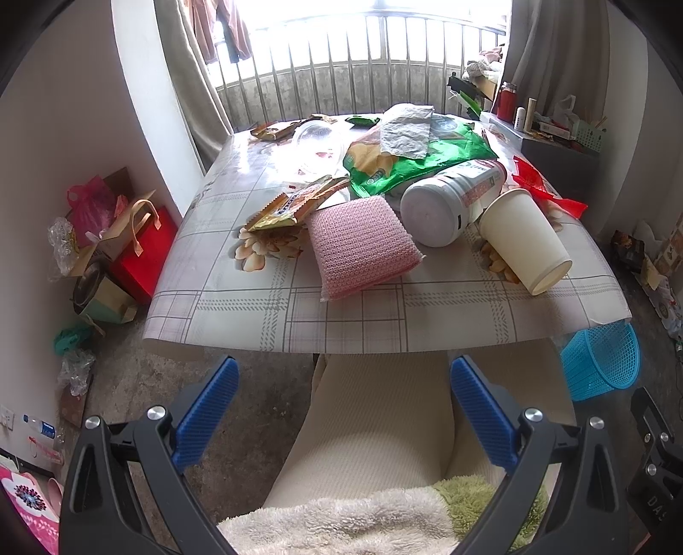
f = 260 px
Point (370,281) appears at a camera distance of 0.20 m.
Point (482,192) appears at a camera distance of 0.22 m.
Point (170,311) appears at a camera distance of 0.23 m.
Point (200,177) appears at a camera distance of 1.04 m.
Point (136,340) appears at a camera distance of 0.77 m.
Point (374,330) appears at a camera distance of 0.20 m.
